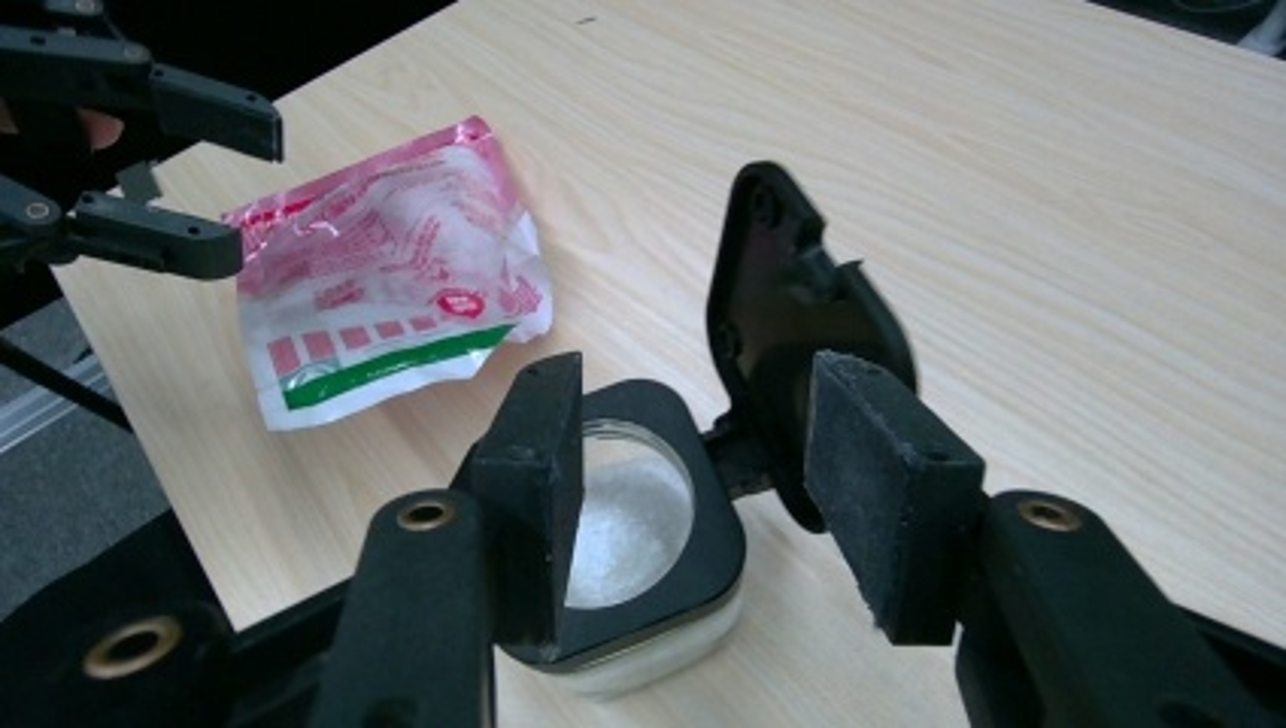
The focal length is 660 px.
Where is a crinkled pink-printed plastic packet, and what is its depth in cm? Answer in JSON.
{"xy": [395, 280], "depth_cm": 29.5}
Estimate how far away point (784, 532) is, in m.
0.26
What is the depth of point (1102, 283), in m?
0.31
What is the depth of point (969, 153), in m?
0.37
